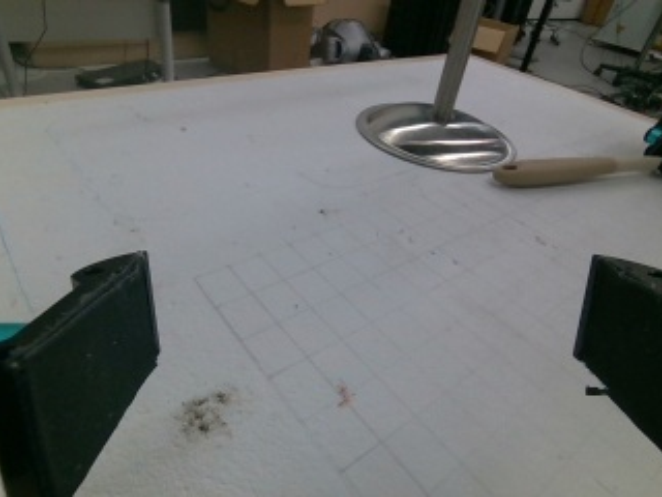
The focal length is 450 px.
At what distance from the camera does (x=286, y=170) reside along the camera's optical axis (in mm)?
332

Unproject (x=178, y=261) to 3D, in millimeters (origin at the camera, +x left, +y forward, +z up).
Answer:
(81, 236, -7)

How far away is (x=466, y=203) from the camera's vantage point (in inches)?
13.09

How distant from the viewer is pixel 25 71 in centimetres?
198.1

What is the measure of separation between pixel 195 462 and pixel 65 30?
1.902 metres

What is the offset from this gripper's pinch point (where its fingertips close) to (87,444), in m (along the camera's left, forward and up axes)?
(0.044, -0.047, -0.023)

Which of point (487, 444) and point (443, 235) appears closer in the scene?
point (487, 444)

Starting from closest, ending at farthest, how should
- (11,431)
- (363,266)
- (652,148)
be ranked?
(11,431) → (363,266) → (652,148)

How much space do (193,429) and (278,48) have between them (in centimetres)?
216.3

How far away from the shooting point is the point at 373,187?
0.332 metres

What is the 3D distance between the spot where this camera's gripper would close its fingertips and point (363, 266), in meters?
0.143

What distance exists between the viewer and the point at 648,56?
347.8cm

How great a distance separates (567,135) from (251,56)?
1.951 meters

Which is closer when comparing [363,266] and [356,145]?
[363,266]

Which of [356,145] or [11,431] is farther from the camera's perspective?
[356,145]

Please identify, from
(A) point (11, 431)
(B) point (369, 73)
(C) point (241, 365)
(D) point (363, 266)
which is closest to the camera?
(A) point (11, 431)

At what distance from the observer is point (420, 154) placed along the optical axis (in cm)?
37.9

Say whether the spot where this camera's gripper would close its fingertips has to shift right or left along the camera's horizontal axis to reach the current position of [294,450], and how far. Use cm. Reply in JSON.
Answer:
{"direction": "left", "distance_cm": 2.1}

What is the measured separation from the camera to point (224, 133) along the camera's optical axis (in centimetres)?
37.0

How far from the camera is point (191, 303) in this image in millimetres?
214

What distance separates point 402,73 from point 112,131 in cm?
38.3

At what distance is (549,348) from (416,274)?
7.6cm

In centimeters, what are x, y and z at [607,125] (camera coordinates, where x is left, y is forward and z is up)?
(-32.8, 53.7, 14.6)

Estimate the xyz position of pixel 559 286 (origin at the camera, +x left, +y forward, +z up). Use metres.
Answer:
(-0.135, 0.267, -0.023)

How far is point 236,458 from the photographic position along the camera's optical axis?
0.158 meters

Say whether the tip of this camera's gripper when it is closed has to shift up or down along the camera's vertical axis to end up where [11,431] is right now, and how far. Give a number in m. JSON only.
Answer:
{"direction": "down", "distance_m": 0.017}

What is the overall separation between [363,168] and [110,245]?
7.66 inches
